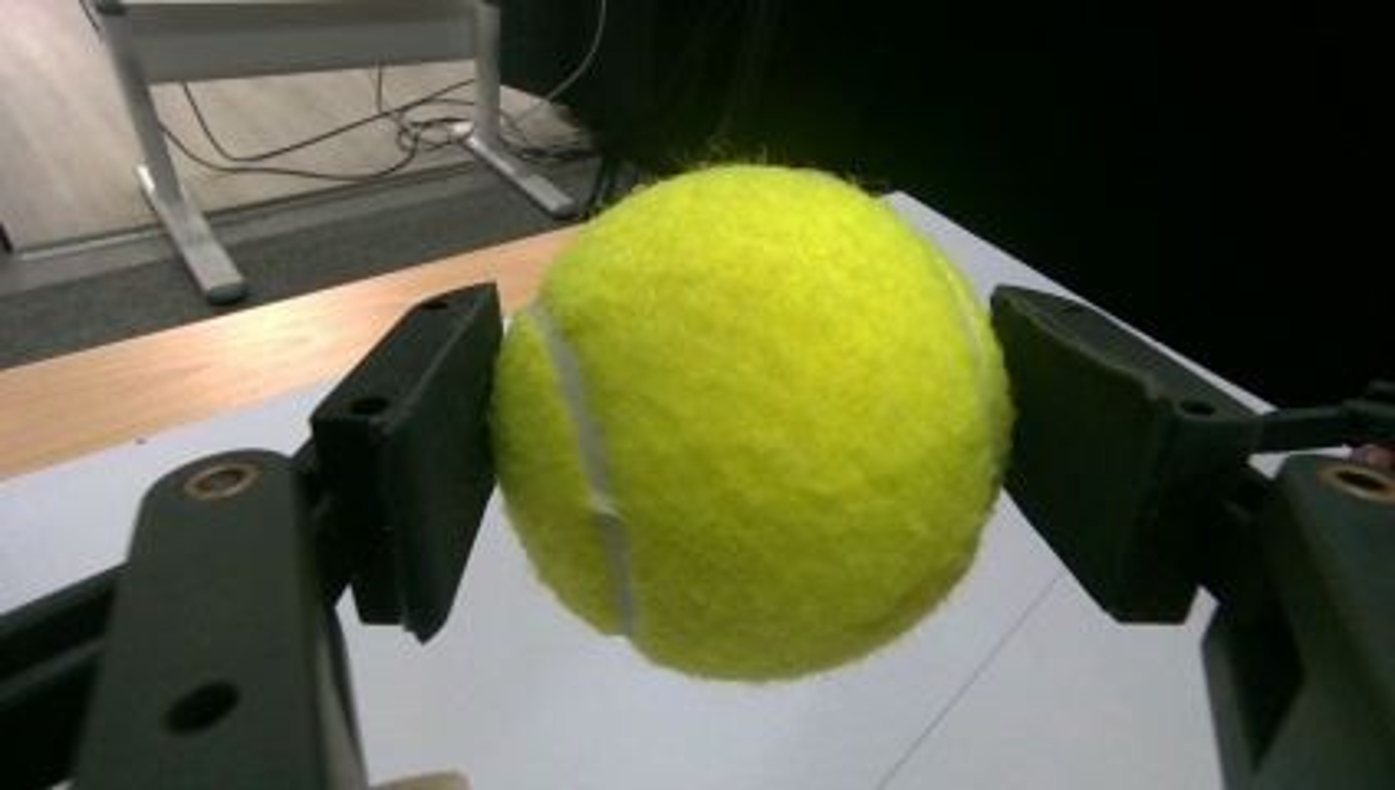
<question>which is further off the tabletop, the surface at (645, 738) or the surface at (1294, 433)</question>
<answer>surface at (1294, 433)</answer>
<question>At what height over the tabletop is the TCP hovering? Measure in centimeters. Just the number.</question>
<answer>19</answer>
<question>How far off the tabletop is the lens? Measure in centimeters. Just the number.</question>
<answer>25</answer>
